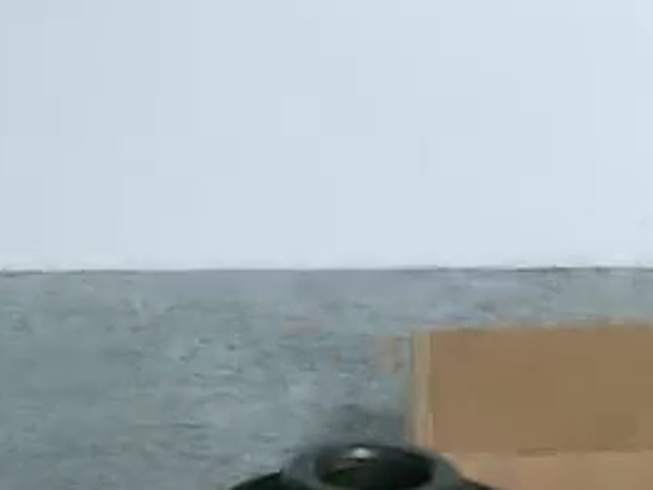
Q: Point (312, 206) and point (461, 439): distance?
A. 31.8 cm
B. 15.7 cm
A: B
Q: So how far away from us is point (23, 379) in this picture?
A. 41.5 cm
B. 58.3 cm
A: A
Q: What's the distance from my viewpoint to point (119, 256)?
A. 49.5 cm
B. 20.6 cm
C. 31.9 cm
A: A
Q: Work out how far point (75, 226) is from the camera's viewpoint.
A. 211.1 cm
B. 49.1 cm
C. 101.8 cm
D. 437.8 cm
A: B
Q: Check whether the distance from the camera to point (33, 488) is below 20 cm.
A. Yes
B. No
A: B
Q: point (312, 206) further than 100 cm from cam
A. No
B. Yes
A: A
